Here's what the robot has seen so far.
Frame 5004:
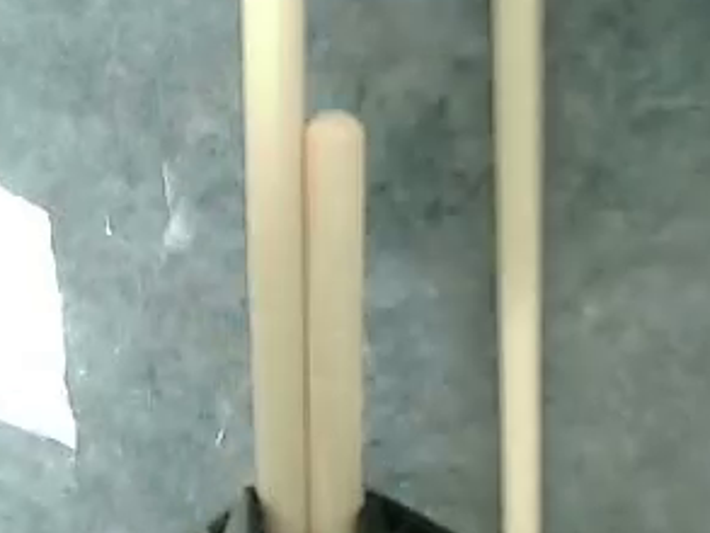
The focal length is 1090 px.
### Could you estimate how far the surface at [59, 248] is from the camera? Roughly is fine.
16 centimetres

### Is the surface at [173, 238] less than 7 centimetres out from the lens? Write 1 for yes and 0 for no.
0

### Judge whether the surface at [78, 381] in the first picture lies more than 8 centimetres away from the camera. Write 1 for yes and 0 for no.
1

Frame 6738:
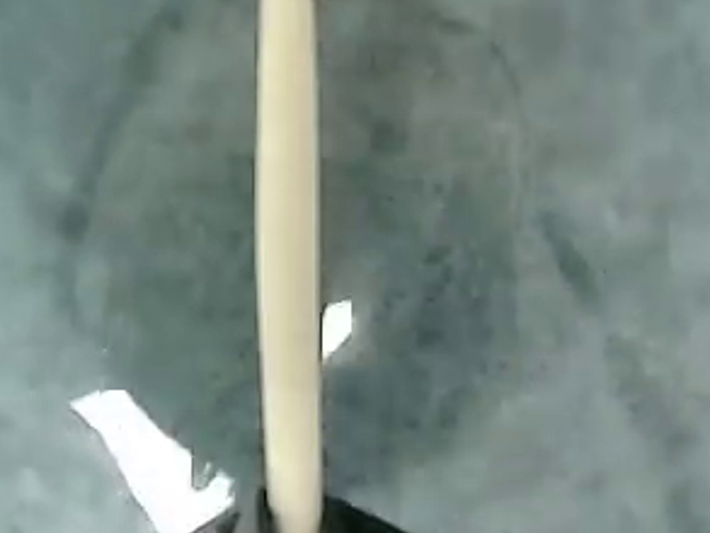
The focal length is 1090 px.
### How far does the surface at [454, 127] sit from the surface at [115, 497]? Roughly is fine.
6 centimetres

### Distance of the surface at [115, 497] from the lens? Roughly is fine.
13 centimetres

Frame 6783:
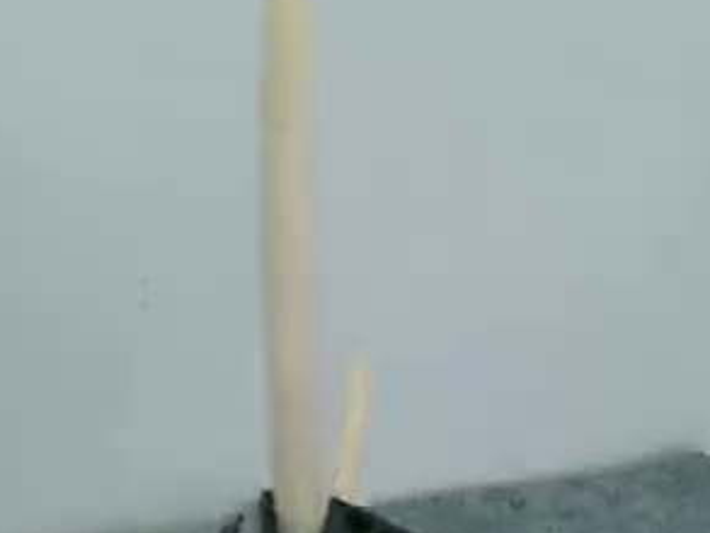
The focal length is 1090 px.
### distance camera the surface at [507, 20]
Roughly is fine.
42 centimetres

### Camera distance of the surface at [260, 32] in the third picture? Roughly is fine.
36 centimetres

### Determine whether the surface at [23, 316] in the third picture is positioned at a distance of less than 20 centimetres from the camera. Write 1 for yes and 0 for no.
0

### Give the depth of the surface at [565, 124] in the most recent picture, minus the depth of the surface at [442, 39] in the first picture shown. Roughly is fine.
31 centimetres

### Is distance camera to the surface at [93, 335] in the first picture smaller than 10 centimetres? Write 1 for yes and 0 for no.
0

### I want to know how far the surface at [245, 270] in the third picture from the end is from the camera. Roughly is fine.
16 centimetres

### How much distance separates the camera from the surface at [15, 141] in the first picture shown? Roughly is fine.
15 centimetres

